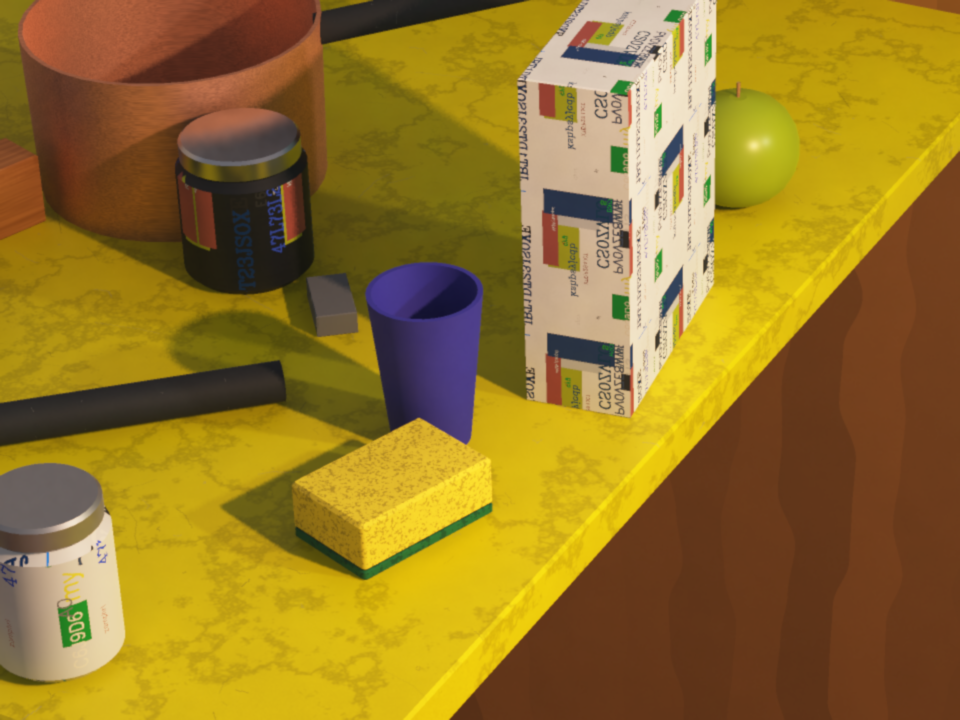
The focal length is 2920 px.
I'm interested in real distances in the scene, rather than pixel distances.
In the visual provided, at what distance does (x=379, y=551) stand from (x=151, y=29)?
1.939 ft

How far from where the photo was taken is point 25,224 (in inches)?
75.84

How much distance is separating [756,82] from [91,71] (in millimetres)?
468

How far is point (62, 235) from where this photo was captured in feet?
6.30

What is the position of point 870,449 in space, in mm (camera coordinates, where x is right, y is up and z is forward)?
(320, -73, 2397)

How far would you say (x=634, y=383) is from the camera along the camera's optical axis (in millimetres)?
1705

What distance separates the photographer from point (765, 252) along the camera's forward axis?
187.1 cm

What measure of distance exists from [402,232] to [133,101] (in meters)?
0.20

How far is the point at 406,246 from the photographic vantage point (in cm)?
189.3

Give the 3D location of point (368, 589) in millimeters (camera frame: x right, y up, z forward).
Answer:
(-60, -124, 1575)

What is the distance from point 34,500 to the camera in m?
1.48

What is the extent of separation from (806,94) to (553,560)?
22.92 inches

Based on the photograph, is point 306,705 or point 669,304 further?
point 669,304

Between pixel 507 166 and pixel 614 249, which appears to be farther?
pixel 507 166

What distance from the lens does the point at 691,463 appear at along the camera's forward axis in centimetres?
250.1

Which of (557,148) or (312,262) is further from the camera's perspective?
(312,262)

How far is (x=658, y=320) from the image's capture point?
68.17 inches
